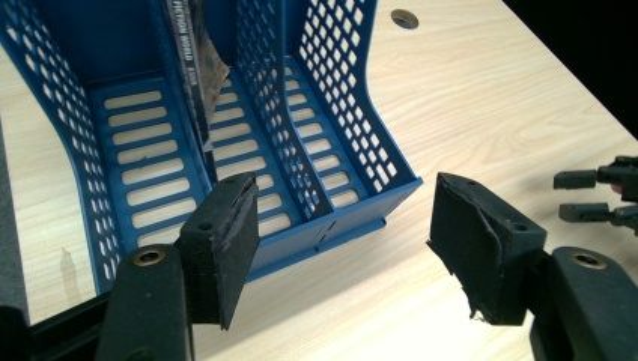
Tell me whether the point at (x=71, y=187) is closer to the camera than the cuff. I don't see a cuff.
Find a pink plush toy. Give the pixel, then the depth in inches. This image doesn't seem to have a pink plush toy in it.
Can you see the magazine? yes
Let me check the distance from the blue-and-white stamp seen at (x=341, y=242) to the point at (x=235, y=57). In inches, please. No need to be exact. I can't find the blue-and-white stamp in this picture.
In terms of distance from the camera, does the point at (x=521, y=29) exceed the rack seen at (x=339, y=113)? yes
